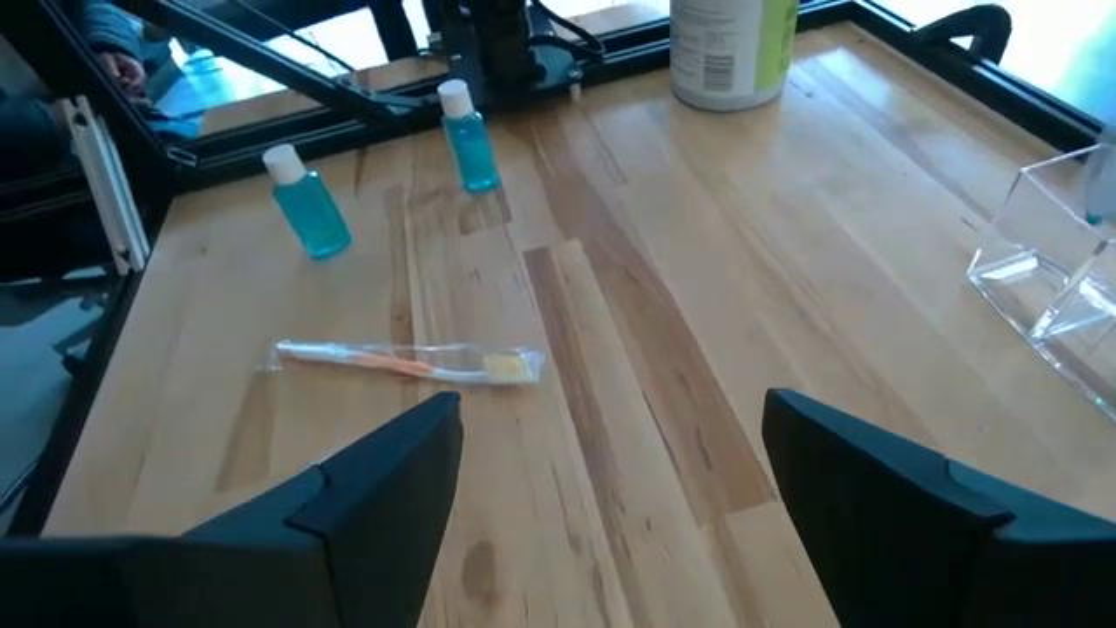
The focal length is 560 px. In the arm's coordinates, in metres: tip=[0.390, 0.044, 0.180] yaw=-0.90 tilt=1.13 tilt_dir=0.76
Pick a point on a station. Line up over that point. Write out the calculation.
Station: pixel (1052, 262)
Spot straight below the gripper: below the image
Gap right in the image ≈ 0.248 m
Gap up in the image ≈ 0.190 m
Image right, in the arm's axes = (cos(yaw), sin(yaw)) = (cos(-0.90), sin(-0.90)) = (0.622, -0.783)
Image up, in the arm's axes = (-sin(yaw), cos(yaw)) = (0.783, 0.622)
Move = gap right × image right + gap up × image up = 0.248 × (0.622, -0.783) + 0.190 × (0.783, 0.622) = (0.303, -0.076) m
New position = tip + move = (0.390, 0.044) + (0.303, -0.076) = (0.693, -0.032) m
Distance to move = √(0.303² + (-0.076)²) = 0.312 m
Lined up before the move (within 0.02 m)? 0.312 ≥ 0.02, so no
